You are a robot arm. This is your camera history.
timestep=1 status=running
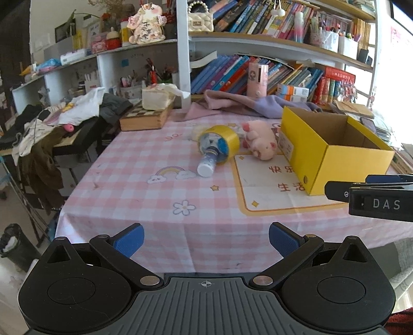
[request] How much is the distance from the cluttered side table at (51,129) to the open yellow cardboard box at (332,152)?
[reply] 90.4 cm.
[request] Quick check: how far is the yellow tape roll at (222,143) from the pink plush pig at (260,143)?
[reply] 9.2 cm.
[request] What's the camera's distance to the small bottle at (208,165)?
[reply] 38.2 cm.
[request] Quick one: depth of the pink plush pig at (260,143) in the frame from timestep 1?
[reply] 42.7 cm.
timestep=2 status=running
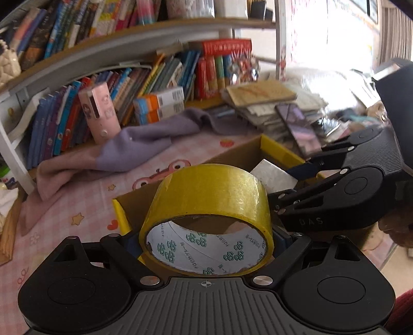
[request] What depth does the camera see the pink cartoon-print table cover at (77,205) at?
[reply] 36.3 cm.
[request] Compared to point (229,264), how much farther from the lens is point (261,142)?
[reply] 16.8 cm.
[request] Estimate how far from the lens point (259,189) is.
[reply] 11.6 cm.
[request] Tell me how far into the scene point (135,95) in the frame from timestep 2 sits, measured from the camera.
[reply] 50.6 cm.
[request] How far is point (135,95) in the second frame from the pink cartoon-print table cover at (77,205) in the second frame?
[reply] 35.1 cm.
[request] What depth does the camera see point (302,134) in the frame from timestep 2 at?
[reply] 42.3 cm.
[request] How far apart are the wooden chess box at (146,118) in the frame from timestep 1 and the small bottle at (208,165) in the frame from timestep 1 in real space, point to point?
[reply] 32.6 cm.
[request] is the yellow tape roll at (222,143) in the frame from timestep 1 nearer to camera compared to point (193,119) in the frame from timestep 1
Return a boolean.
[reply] True
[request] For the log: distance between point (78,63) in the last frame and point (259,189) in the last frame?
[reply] 70.4 cm.
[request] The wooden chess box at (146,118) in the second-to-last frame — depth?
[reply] 58.0 cm.
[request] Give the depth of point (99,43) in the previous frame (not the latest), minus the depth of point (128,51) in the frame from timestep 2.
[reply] 10.3 cm.
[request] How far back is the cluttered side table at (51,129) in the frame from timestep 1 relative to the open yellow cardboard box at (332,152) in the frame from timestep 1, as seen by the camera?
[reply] 27.7 cm.
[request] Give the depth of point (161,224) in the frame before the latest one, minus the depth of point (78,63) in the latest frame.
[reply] -14.9 cm.
